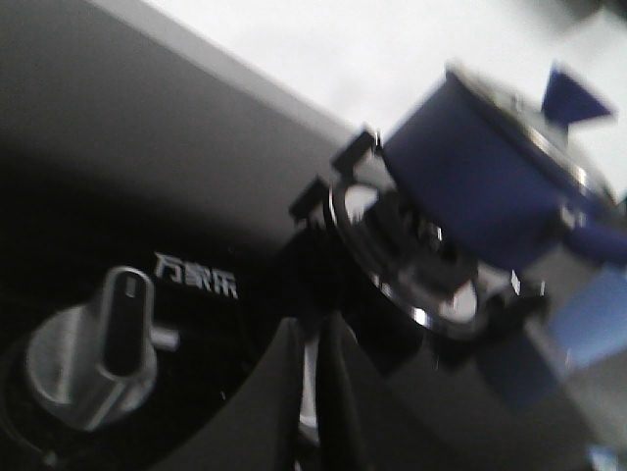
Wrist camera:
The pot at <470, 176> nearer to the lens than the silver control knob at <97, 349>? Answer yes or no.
no
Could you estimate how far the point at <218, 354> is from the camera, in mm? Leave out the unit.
219
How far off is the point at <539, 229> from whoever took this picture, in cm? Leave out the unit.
33.0
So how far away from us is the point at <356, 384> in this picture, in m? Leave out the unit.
0.078
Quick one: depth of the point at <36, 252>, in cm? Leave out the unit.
19.3
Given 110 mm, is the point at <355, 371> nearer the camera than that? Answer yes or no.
yes
